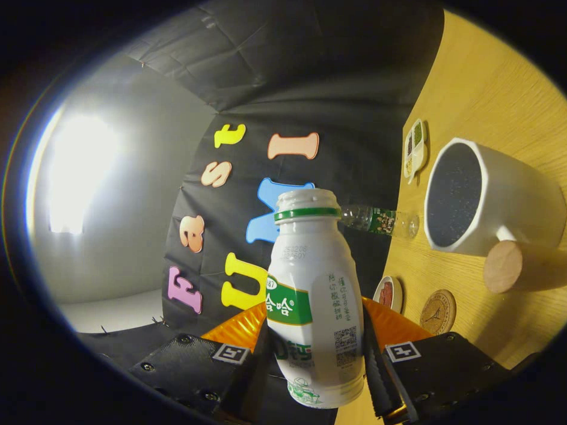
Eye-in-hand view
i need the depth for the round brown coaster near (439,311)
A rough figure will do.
16 cm

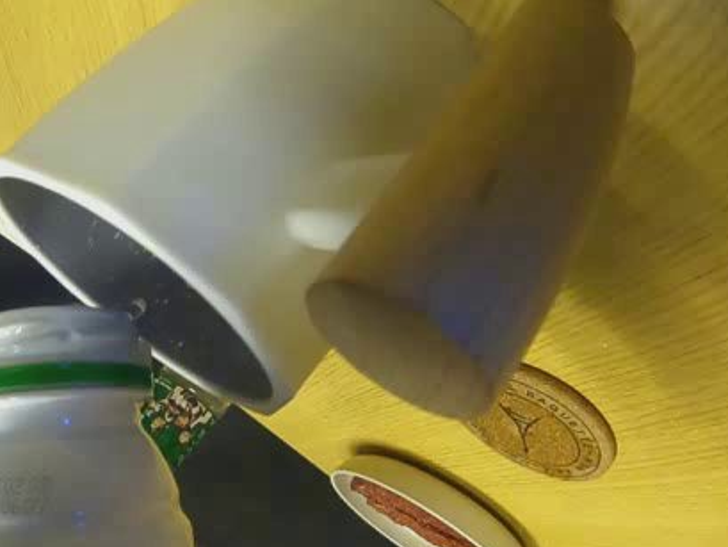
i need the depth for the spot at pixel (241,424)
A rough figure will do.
77 cm

